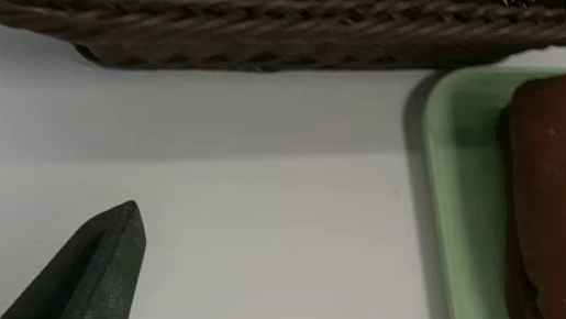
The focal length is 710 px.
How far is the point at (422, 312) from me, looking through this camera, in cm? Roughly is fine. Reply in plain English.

34 centimeters.

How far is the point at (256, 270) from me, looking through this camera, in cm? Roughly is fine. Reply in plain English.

34 centimeters.

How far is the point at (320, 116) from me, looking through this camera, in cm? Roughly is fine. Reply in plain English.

38 centimeters.

